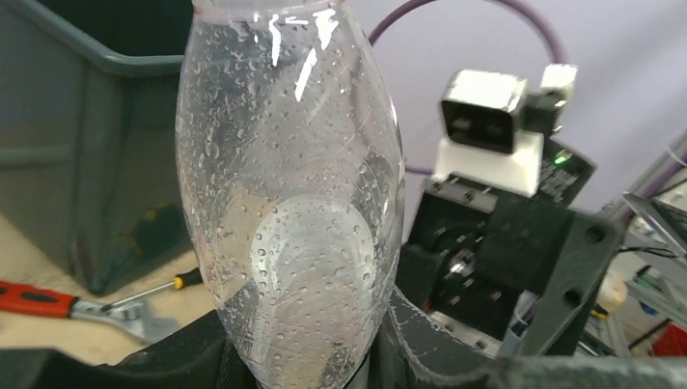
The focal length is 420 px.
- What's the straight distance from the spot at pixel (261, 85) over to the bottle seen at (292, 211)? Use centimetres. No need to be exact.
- 2 cm.
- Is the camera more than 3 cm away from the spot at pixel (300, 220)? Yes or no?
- Yes.
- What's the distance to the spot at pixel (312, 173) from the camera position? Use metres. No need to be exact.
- 0.07 m.
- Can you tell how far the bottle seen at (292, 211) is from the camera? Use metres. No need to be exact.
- 0.07 m.
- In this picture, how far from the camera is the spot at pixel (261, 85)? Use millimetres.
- 66 mm.
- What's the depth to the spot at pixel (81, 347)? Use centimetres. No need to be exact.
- 48 cm.
